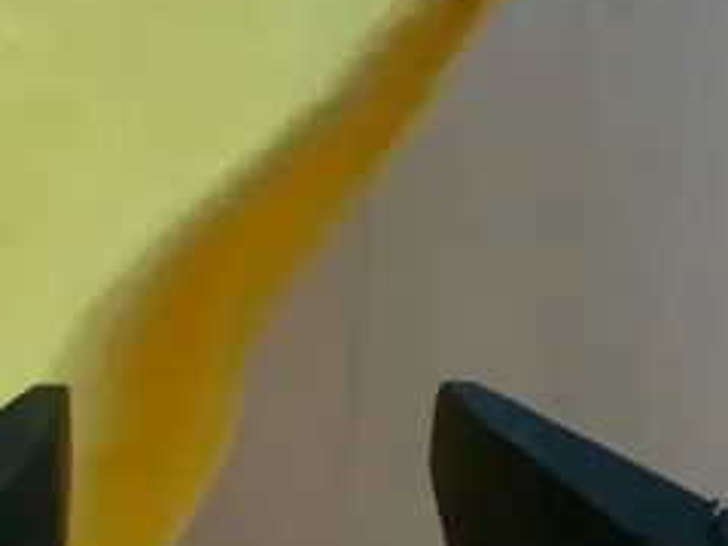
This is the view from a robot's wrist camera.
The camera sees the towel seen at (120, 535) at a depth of 18.6 centimetres.
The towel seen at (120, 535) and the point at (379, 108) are 10.8 centimetres apart.
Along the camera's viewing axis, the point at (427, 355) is 21.6 centimetres out.
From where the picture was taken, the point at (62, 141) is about 19.9 centimetres away.
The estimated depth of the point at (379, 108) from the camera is 22.5 centimetres.
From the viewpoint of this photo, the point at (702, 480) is 23.0 centimetres away.
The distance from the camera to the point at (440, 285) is 22.1 centimetres.
